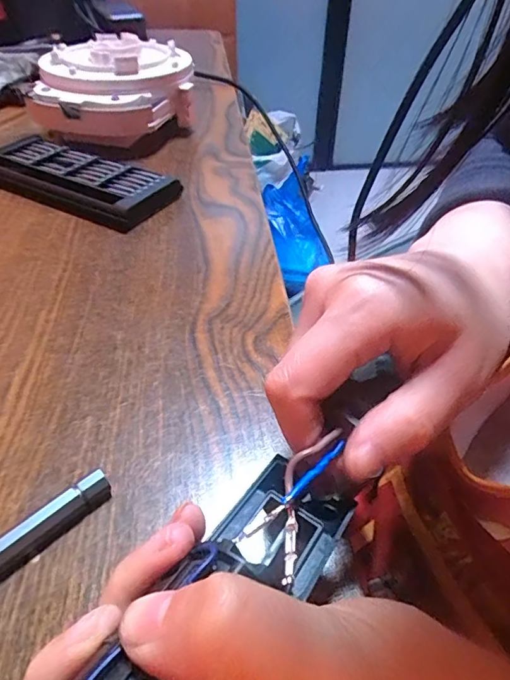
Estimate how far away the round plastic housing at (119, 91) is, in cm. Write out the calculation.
Opposite edges: (25, 98), (190, 98)
Real span ≈ 16.1 cm
Span in the image = 190 − 25 = 165 px
Focal length ≈ 470 px
Depth = focal length × real span / span in the image = 470 × 16.1 / 165 = 45.9 cm
